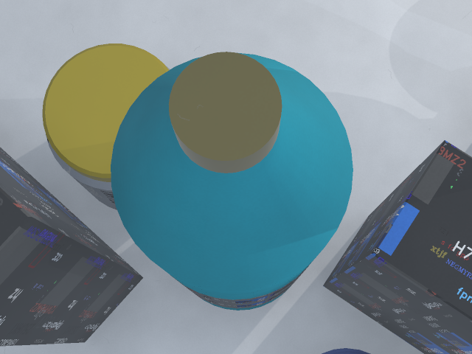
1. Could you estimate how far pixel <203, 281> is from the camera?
10.8 inches
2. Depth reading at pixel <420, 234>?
12.1 inches
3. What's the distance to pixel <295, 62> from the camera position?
21.1 inches
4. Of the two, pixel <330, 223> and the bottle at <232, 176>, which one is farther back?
Pixel <330, 223>
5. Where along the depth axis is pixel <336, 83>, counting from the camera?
21.0 inches
